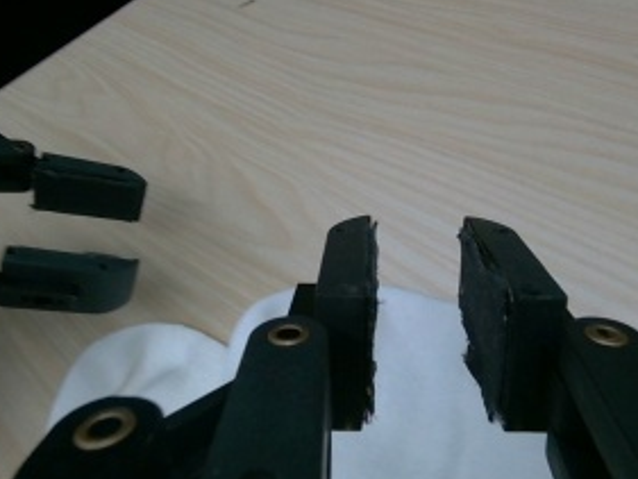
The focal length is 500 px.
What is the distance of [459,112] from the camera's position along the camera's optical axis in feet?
0.84

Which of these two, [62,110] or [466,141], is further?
[62,110]

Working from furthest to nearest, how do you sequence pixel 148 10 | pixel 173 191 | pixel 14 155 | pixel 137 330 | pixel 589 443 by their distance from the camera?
pixel 148 10
pixel 173 191
pixel 137 330
pixel 14 155
pixel 589 443

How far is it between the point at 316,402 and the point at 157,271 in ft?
0.68

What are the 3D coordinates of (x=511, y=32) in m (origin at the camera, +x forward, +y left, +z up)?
(0.281, -0.115, 0.124)

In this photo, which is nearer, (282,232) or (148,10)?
(282,232)

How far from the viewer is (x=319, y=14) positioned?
0.35 meters

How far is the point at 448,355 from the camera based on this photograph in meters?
0.18

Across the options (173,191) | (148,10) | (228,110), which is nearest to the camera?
(173,191)

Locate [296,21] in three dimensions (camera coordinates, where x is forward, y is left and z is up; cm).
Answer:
(34.8, 1.5, 15.4)

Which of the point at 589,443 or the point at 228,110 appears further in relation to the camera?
the point at 228,110

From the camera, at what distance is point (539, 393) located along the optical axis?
0.07 m

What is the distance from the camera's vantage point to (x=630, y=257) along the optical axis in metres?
0.18

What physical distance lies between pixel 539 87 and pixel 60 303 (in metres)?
0.24

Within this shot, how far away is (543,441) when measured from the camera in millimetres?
159

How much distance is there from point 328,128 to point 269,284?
0.10m

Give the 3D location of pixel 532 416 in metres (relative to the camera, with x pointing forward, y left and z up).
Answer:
(0.075, -0.034, -0.028)

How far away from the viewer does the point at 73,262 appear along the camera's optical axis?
17.8 centimetres

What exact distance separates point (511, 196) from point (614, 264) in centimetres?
5.3

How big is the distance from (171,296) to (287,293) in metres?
0.06

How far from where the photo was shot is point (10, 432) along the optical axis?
22.3 cm

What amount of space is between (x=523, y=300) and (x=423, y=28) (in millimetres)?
278

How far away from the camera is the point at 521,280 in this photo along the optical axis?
0.07 metres
